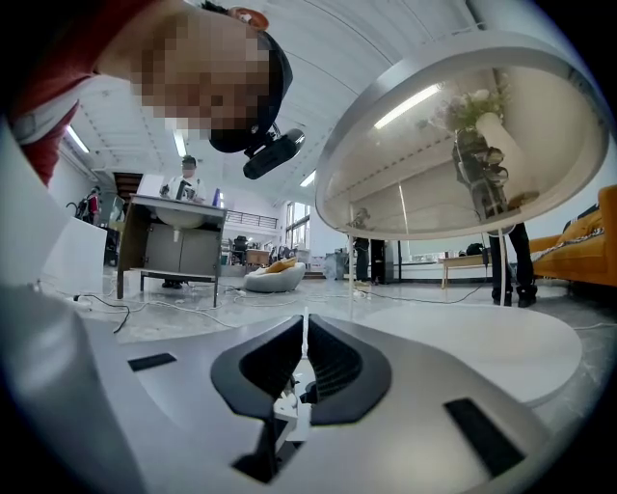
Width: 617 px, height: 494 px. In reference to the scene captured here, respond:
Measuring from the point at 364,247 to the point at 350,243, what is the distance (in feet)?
8.054

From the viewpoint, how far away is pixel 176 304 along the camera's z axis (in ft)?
2.689

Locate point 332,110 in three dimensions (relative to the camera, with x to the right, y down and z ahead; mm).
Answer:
(423, -2317, 1975)

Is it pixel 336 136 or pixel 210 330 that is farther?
pixel 210 330

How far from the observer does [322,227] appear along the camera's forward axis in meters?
5.714

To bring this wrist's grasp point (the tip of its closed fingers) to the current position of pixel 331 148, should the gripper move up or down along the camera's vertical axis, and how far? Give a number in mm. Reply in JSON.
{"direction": "up", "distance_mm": 150}

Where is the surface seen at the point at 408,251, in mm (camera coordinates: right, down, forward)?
(2398, 166, 3067)

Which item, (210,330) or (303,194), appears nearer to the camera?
(210,330)

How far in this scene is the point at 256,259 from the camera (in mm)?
3827

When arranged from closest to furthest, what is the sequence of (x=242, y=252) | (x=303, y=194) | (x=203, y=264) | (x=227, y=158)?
(x=203, y=264)
(x=227, y=158)
(x=242, y=252)
(x=303, y=194)

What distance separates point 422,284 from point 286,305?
2681 mm

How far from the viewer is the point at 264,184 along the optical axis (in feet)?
14.773

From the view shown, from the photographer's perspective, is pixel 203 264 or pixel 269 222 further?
pixel 269 222

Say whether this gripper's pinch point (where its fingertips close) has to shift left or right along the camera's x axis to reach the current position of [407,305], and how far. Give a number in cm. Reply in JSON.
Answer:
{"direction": "right", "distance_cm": 87.2}

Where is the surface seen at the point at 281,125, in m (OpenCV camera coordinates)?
(-0.493, -2.282, 2.330)

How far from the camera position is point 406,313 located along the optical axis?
0.863m

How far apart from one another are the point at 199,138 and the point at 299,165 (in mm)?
2496

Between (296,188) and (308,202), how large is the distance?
756 millimetres

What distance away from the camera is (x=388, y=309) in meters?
1.010

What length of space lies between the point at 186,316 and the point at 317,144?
3.482 m

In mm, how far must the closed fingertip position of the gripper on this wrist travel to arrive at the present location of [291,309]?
1086

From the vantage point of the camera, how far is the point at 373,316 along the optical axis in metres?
0.867

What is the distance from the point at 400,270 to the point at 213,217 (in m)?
3.330

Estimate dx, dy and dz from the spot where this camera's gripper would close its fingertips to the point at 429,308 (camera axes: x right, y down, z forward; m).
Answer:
(0.960, 0.447, 0.783)

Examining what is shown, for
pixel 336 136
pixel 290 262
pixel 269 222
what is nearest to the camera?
pixel 336 136

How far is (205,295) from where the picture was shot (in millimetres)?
1235

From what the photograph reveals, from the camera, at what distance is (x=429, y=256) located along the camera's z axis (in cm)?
261.2
